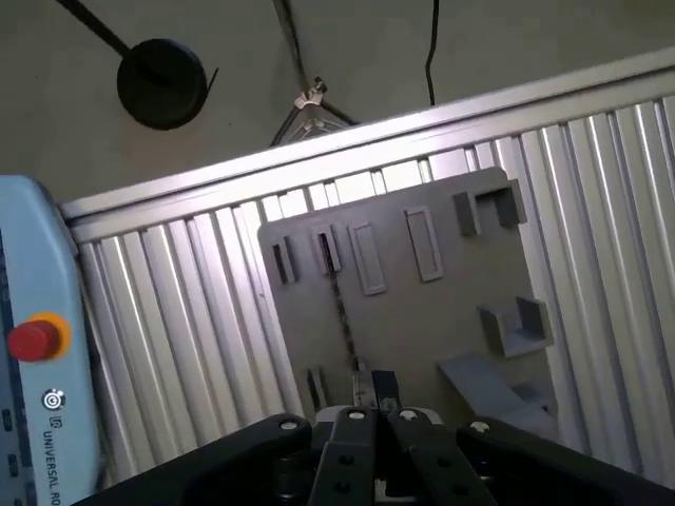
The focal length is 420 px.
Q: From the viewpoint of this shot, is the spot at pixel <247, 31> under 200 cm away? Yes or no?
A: Yes.
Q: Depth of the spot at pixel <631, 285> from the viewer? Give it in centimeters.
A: 34.4 cm.
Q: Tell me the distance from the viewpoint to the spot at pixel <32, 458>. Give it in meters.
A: 0.317 m.
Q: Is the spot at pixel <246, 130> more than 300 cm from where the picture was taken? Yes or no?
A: No.
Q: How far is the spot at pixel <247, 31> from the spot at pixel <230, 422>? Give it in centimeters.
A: 108.0 cm.
